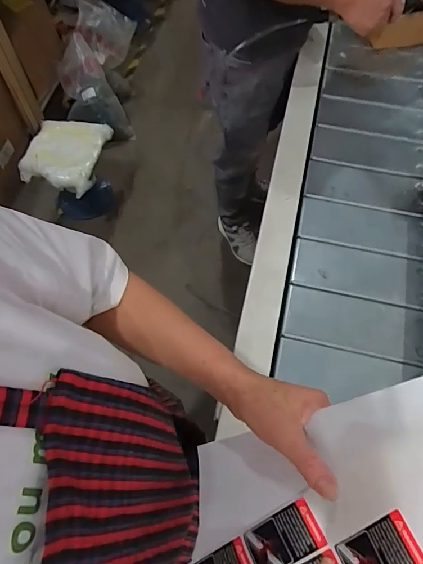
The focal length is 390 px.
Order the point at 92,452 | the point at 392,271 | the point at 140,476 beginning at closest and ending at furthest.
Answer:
the point at 92,452 < the point at 140,476 < the point at 392,271

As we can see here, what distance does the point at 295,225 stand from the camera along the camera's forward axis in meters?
0.738

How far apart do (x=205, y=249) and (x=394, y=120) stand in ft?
3.217

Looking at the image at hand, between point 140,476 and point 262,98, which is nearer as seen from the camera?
point 140,476

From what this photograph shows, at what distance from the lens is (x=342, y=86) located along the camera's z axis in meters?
0.946

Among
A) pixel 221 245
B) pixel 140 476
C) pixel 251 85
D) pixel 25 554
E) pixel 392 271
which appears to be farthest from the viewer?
pixel 221 245

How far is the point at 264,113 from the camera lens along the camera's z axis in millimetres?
1040

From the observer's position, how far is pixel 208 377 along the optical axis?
1.131 ft

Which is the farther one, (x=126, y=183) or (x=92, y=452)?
(x=126, y=183)

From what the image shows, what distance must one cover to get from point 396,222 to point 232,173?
0.582 metres

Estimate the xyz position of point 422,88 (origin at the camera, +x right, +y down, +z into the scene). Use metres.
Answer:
(0.511, -0.468, 0.946)

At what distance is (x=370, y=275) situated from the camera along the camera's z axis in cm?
69.6

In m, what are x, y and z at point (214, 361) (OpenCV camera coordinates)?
(0.003, 0.070, 0.342)

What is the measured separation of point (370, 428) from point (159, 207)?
1.539 metres

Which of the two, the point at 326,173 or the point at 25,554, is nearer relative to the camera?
the point at 25,554

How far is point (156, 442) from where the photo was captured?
30.3 centimetres

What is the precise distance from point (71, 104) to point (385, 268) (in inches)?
67.74

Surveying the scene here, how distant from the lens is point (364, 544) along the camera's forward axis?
0.883ft

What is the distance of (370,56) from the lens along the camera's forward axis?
3.404 ft

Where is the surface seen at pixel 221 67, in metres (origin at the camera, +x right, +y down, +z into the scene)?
(0.025, -0.516, 0.941)

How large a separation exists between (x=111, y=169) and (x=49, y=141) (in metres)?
0.346

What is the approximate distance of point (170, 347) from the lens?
357mm

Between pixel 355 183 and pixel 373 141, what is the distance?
133 millimetres
